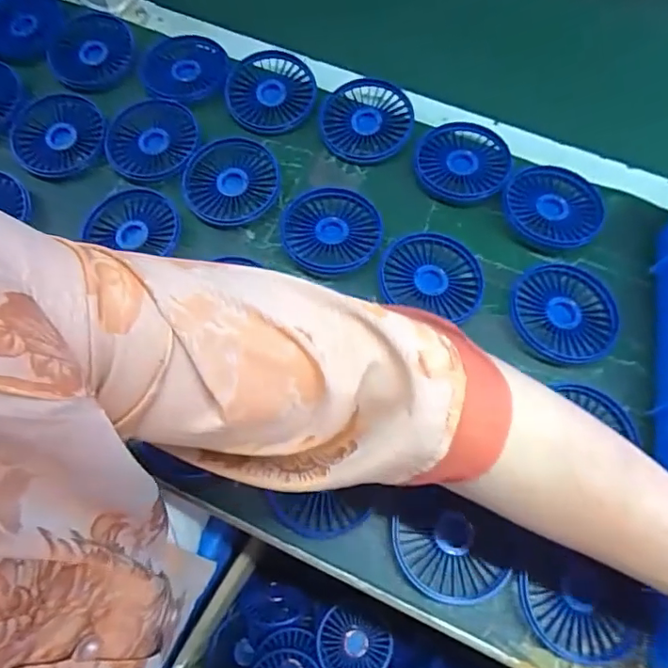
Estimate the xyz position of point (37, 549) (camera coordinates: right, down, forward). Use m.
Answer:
(-0.108, 0.078, 0.191)

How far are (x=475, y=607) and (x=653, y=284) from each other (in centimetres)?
29.3

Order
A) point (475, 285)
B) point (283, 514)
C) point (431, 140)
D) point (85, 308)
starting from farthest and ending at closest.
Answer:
point (431, 140) → point (475, 285) → point (283, 514) → point (85, 308)

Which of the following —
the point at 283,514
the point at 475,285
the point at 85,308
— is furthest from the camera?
the point at 475,285

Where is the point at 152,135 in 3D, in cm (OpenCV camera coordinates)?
(-17.0, -18.6, 49.6)

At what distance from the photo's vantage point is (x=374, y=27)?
1035mm

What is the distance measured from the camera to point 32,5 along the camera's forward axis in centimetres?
56.0

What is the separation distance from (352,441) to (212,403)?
0.077m

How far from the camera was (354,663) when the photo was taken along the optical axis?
602 millimetres

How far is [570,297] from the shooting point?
43.4cm

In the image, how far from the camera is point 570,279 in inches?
17.47

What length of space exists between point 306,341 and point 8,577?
13.9 centimetres

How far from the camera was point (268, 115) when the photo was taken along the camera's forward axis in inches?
20.26

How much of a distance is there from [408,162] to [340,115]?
3.27 inches

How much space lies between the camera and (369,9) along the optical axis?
98.5cm

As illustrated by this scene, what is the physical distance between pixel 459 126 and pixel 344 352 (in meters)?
0.359

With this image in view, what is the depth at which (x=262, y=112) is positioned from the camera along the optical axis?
1.690 feet

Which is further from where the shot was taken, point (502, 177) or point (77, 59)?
point (77, 59)

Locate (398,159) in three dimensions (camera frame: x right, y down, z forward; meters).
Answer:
(0.060, -0.161, 0.488)

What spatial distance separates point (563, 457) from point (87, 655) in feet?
0.777

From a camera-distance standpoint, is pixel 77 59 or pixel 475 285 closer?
pixel 475 285

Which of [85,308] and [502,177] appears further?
[502,177]

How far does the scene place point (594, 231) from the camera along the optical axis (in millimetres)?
452
